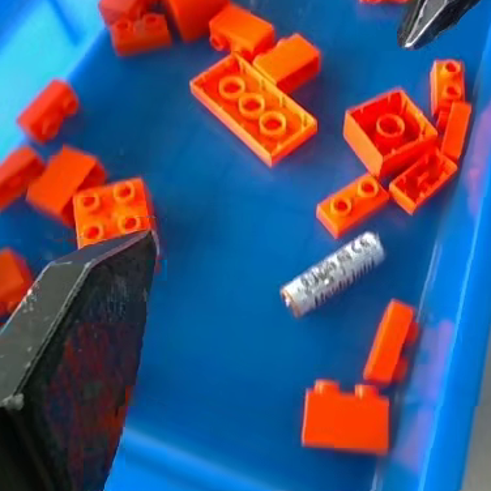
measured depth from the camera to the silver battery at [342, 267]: 8 inches
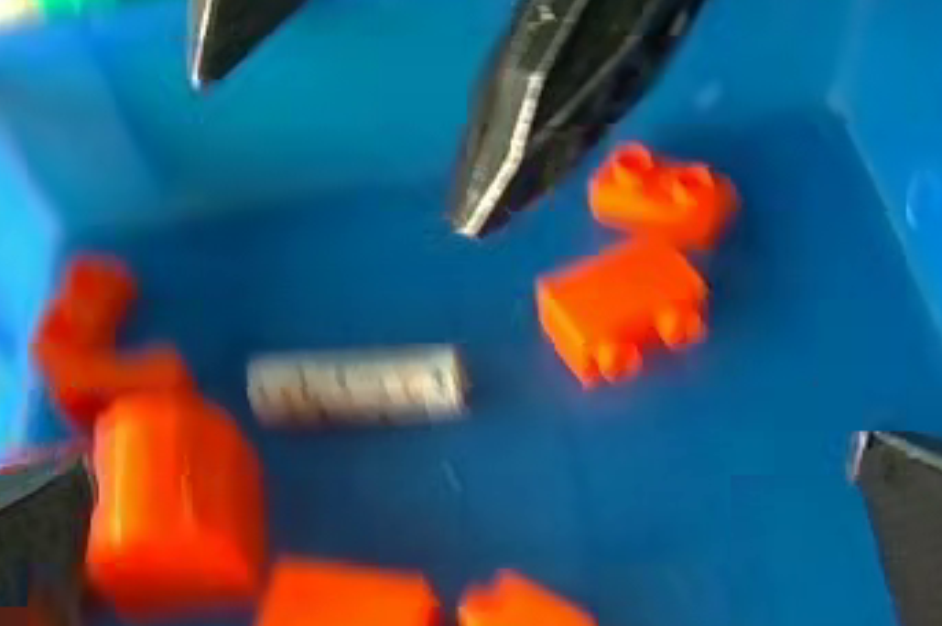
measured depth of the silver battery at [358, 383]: 9 inches
